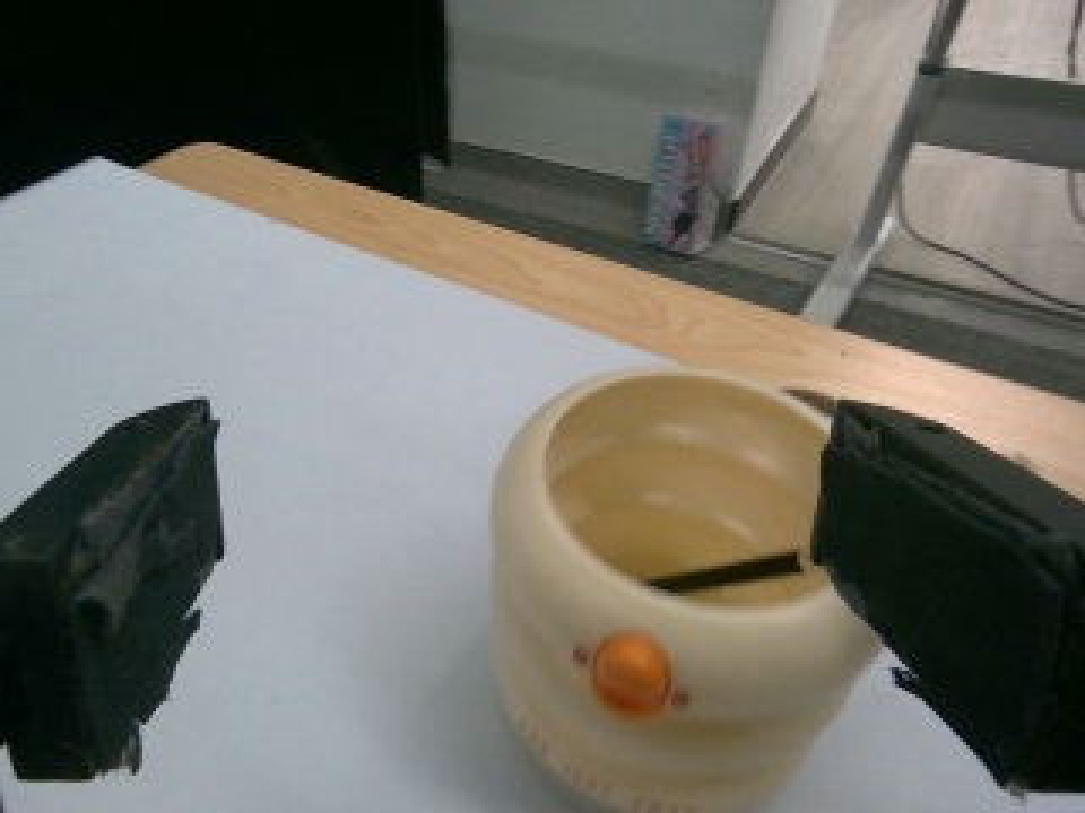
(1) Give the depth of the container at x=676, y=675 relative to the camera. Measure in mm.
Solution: I'd say 154 mm.
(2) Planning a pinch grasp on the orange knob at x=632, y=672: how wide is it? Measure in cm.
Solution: It measures about 1.7 cm.
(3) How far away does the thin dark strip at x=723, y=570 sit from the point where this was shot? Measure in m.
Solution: About 0.240 m.
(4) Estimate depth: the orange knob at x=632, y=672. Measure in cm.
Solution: Estimated at 15.5 cm.
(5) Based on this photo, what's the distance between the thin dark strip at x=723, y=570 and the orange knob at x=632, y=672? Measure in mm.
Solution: I'd say 99 mm.
